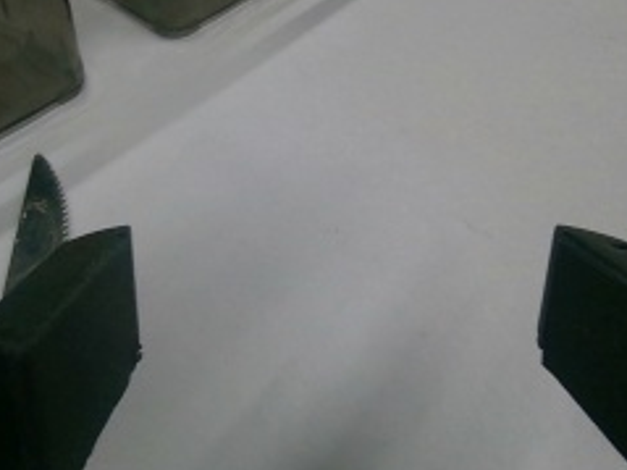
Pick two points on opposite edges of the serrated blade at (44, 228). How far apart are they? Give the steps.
Real span ≈ 1.4 cm
Endpoints: (19, 223), (66, 233)
Span in the image = √((66 - 19)² + (233 - 223)²) = 48 px
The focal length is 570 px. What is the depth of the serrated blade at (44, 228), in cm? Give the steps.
Depth = focal length × real span / span in the image = 570 × 1.4 / 48 = 16.6 cm
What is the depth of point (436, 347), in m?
0.152
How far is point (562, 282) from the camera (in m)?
0.088
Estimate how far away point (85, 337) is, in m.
0.076
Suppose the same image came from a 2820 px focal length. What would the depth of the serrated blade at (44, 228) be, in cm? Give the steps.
Depth = focal length × real span / span in the image = 2820 × 1.4 / 48 = 82.2 cm
